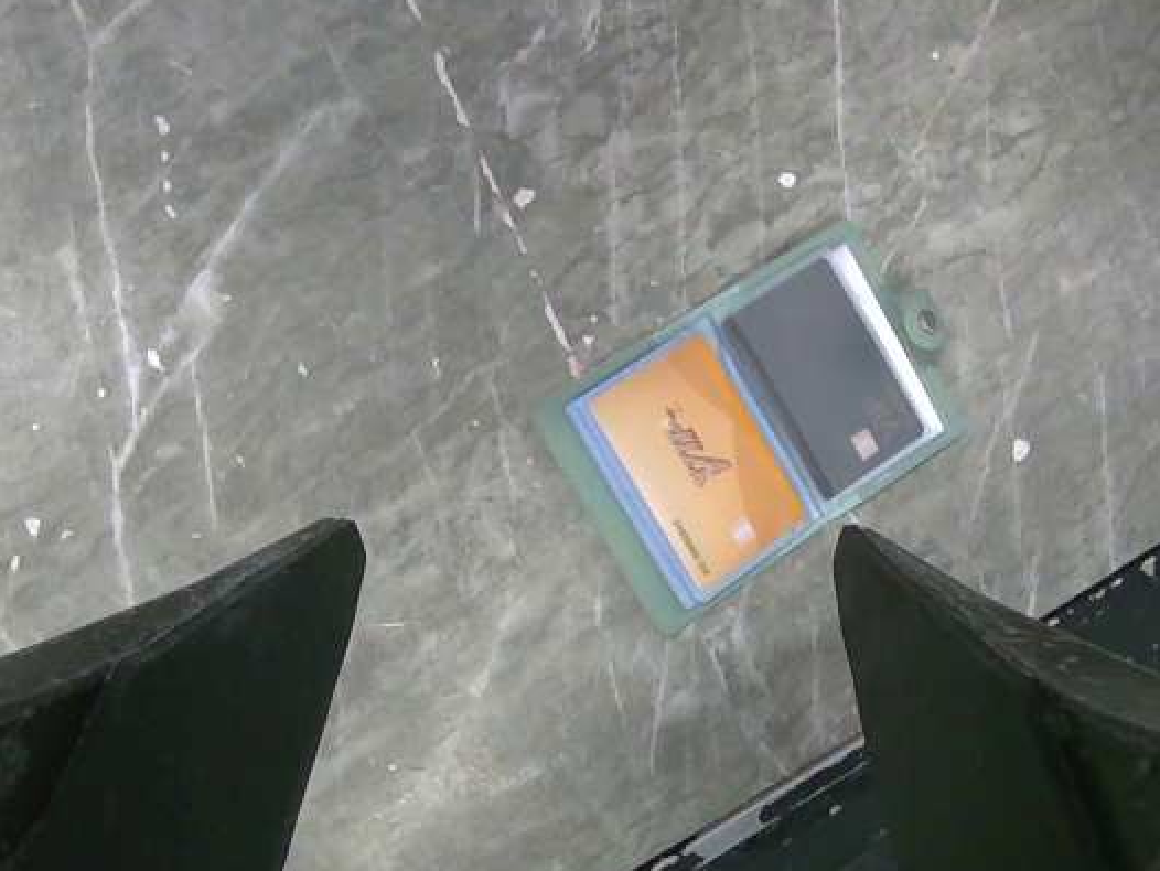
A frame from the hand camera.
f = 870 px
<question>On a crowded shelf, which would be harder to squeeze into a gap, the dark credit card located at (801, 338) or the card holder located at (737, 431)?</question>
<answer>The card holder.</answer>
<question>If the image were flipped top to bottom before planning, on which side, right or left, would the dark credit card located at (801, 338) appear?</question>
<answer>Right.</answer>
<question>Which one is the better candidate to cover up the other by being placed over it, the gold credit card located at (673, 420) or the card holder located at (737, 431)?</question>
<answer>The card holder.</answer>
